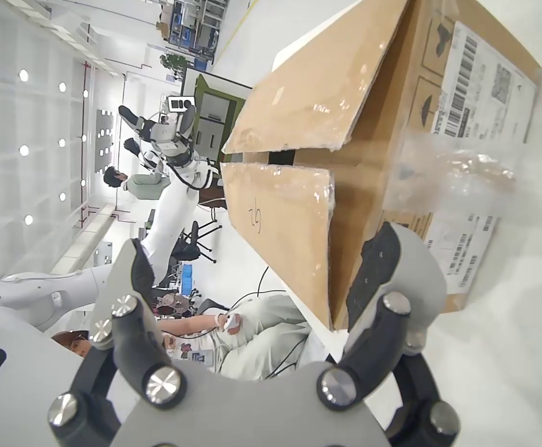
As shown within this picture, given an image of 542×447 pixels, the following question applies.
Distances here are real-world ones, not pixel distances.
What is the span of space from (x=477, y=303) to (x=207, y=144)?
2085 mm

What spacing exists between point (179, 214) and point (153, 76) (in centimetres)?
673.0

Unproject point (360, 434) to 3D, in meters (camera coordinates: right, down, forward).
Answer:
(0.020, 0.047, 0.048)

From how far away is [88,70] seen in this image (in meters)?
5.360

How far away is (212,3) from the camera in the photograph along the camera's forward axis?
4.271 meters

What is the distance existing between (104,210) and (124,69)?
11.997ft

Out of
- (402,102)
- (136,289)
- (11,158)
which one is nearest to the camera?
(136,289)

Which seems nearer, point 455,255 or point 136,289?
point 136,289

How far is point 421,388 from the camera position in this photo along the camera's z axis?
6.8 cm

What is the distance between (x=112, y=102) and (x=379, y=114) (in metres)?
7.471

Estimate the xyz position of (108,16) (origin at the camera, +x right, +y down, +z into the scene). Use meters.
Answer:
(-3.547, -4.547, 4.486)

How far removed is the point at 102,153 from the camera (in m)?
5.755

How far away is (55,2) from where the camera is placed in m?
3.902

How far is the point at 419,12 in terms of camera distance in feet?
0.394

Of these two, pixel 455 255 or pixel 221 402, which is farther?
pixel 455 255

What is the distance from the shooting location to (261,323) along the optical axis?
918 millimetres

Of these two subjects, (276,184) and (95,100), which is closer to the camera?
(276,184)

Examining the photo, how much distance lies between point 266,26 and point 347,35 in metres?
3.262

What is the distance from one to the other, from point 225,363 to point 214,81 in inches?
73.57

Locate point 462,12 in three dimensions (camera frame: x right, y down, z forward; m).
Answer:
(0.118, -0.130, 0.129)

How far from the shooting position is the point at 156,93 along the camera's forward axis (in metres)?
5.697

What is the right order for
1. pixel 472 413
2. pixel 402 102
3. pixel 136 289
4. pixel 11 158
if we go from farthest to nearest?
pixel 11 158, pixel 472 413, pixel 402 102, pixel 136 289

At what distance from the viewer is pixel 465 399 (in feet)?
0.690
